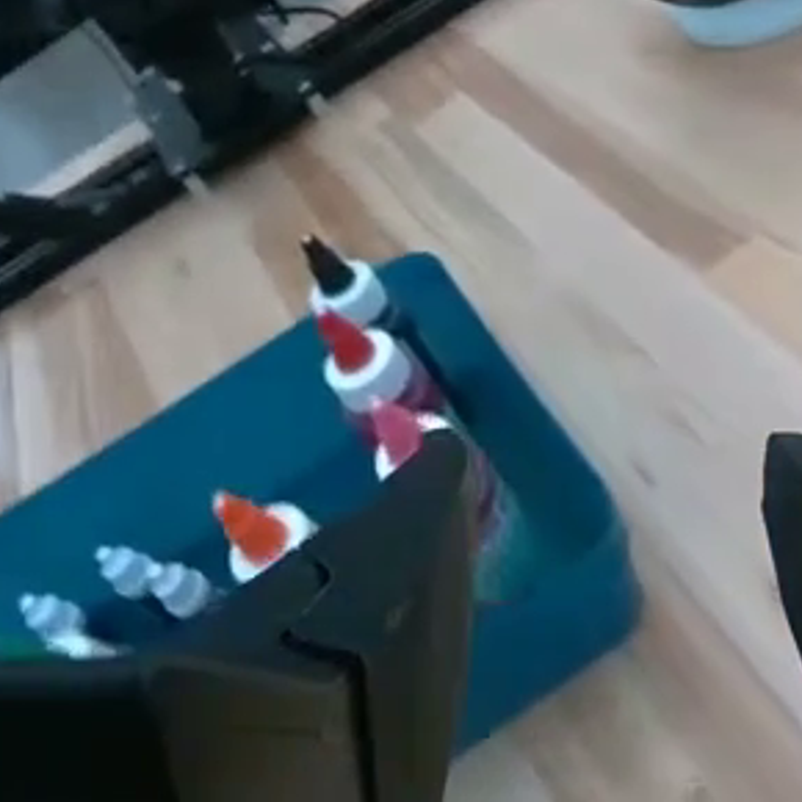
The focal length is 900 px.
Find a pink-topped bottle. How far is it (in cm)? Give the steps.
Position in the image: (377, 371)
Endpoints: (335, 392), (403, 349)
Size in pixels = sqrt((403 - 335)^2 + (392 - 349)^2) = 80 px
Real size: about 2.7 cm
Depth = focal length * real size / size in pixels = 900 * 2.7 / 80 = 30.4 cm
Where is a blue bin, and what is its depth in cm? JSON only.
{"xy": [253, 435], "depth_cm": 41.1}
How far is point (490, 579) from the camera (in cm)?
31.4
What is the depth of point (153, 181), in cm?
66.3
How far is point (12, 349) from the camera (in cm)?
60.8
